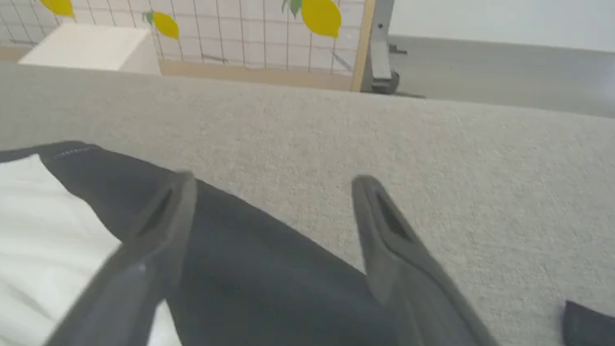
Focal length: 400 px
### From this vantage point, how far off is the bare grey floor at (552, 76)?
About 98.1 centimeters from the camera.

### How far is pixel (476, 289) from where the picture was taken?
It's about 22.2 centimeters away.

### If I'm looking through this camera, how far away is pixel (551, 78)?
Approximately 97.6 centimeters.

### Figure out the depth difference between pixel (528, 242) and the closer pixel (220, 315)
About 5.0 centimeters further away.

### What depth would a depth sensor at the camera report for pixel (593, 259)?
Its depth is about 24.5 centimeters.

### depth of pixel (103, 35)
About 78.4 centimeters from the camera.

